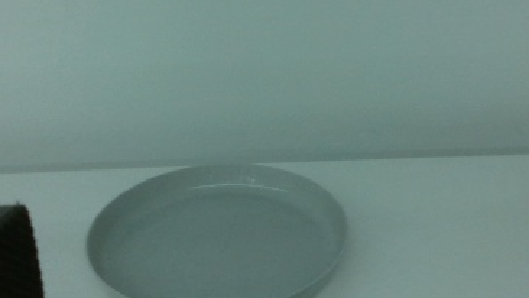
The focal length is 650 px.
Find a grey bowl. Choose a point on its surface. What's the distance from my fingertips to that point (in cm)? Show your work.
Where the fingertips would meet: at (302, 262), depth ≈ 11.9 cm
Grey bowl: at (217, 243), depth ≈ 50.1 cm
Ahead = object depth − fingertip depth = 50.1 − 11.9 = 38.2 cm
Right of the fingertips ≈ -4.2 cm
Down from the fingertips ≈ 8.9 cm
Distance = √(ahead² + right² + down²) = √(38.2² + (-4.2)² + 8.9²) = 39.4 cm
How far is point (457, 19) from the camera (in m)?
0.65
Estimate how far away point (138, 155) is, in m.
0.69
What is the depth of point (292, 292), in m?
0.42
